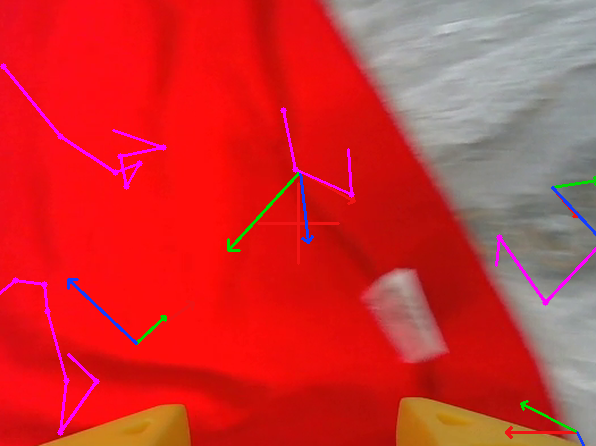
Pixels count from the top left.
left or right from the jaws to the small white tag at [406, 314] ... Right.
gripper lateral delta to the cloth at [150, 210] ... Left by 6.9 cm.
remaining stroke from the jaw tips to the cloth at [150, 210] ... 14.0 cm.
